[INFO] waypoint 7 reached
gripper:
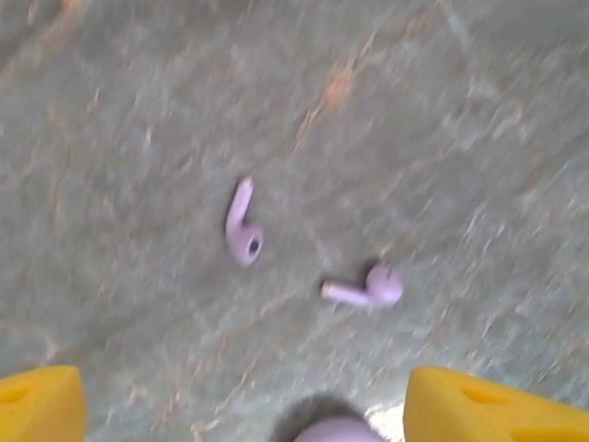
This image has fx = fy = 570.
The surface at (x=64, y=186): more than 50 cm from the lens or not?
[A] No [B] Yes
A
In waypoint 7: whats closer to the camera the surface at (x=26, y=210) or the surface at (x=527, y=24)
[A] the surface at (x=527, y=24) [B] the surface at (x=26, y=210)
B
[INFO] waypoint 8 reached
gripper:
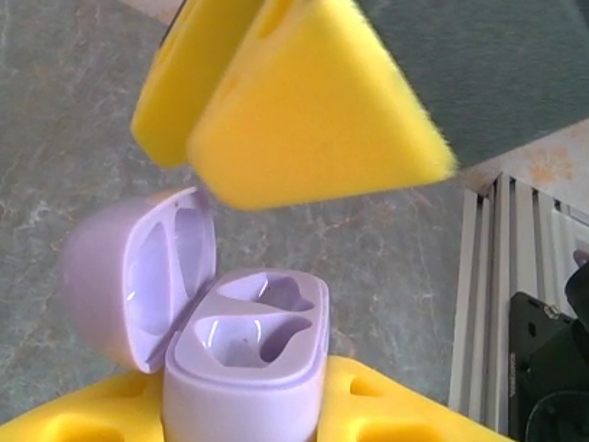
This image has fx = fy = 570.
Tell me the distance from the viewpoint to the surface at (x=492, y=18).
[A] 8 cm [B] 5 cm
A
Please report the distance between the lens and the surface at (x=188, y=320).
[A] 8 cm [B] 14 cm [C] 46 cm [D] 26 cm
A
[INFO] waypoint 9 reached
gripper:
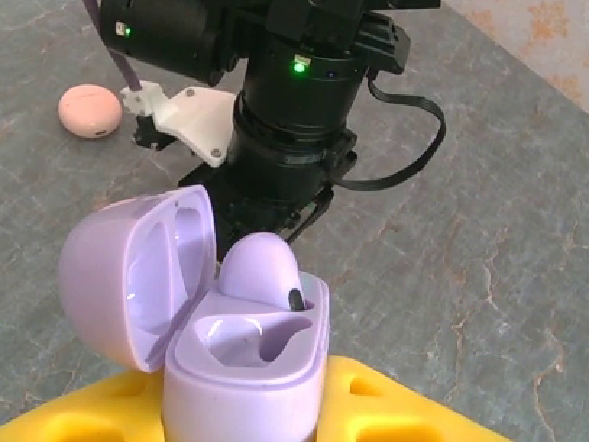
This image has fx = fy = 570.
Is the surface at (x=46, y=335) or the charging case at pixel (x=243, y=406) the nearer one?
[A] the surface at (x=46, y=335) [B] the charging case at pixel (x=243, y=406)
B
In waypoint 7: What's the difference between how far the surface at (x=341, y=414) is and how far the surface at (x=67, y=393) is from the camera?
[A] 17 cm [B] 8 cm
A
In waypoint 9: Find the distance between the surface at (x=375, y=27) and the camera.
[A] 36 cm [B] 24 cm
B
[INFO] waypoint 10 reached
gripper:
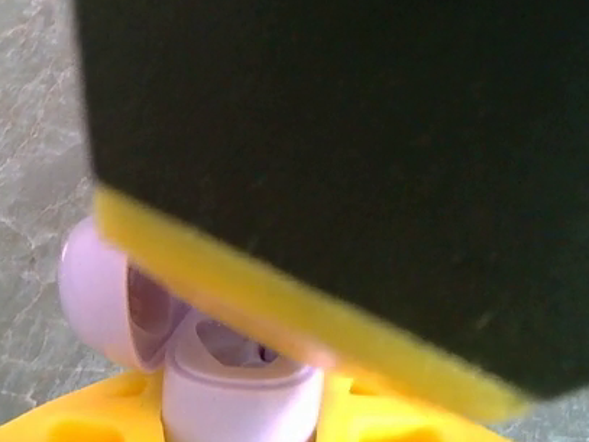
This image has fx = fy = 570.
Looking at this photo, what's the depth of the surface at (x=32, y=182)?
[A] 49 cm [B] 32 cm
B
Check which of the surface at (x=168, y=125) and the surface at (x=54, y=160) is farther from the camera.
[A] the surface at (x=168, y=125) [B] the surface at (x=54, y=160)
B
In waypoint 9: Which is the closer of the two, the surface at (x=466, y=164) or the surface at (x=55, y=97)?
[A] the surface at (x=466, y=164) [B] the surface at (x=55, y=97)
B
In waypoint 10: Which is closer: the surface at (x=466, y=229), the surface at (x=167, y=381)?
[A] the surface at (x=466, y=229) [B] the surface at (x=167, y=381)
A
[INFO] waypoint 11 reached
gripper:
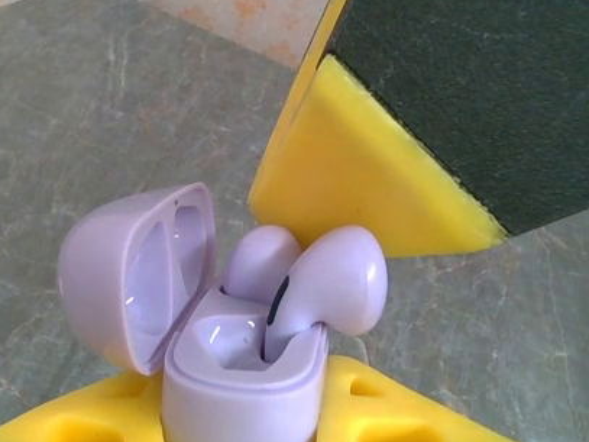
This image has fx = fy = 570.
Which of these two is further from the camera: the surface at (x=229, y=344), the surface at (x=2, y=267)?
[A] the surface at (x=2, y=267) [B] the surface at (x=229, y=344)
A
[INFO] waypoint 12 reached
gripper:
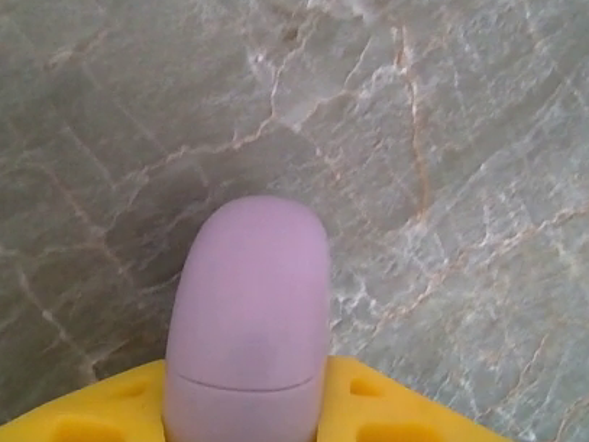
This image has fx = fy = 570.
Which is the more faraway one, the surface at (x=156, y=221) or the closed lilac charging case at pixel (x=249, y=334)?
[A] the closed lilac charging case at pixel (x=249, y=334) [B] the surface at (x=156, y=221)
B
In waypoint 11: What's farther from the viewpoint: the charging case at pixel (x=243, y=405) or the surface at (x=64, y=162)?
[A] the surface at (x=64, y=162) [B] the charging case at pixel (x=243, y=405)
A
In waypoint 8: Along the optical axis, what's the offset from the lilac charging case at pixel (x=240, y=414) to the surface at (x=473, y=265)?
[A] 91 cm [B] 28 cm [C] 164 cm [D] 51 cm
D
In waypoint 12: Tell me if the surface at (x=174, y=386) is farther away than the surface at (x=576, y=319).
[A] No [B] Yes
A
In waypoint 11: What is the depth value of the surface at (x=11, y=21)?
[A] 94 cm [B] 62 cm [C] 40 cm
B
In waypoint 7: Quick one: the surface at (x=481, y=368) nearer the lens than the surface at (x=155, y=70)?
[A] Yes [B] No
B
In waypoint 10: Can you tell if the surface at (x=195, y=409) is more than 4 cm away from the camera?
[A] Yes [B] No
A
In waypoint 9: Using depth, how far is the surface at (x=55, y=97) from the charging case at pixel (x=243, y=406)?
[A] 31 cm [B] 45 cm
B
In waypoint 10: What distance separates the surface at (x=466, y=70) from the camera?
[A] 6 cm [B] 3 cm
B
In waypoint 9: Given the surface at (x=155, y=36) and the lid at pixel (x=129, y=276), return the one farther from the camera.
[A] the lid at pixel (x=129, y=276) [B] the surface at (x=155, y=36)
B
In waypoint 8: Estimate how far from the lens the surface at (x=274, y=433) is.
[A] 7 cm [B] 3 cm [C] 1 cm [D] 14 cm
A
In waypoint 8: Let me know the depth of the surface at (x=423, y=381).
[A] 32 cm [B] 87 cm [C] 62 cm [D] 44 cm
D
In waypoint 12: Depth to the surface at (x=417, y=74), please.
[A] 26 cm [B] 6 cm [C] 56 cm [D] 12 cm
D
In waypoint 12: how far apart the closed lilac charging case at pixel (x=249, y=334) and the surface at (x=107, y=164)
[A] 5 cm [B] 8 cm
A
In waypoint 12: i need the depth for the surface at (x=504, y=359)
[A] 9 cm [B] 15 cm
B
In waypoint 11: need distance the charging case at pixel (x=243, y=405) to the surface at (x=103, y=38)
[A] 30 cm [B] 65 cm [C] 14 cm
B
